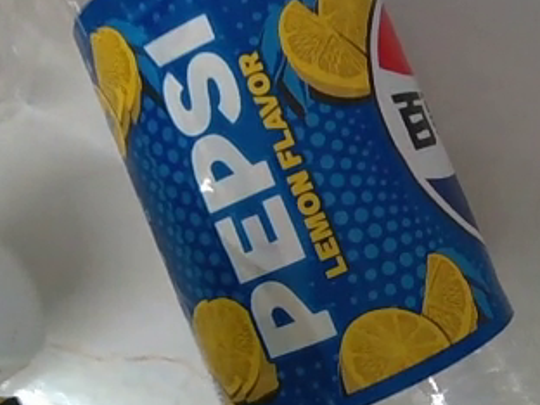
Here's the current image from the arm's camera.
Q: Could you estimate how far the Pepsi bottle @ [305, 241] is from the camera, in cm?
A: Around 10.3 centimeters
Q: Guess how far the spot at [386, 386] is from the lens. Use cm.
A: Around 10.1 centimeters
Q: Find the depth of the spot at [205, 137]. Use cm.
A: Around 10.7 centimeters
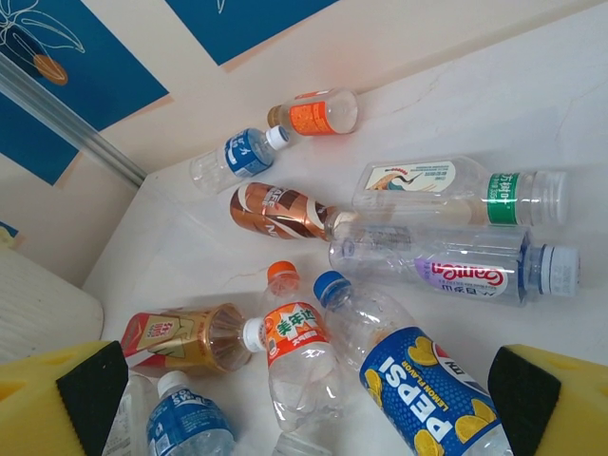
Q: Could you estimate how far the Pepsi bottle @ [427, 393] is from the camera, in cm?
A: Around 21.2 centimeters
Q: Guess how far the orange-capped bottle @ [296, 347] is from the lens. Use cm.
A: Around 28.5 centimeters
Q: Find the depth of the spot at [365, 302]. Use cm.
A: Around 28.3 centimeters
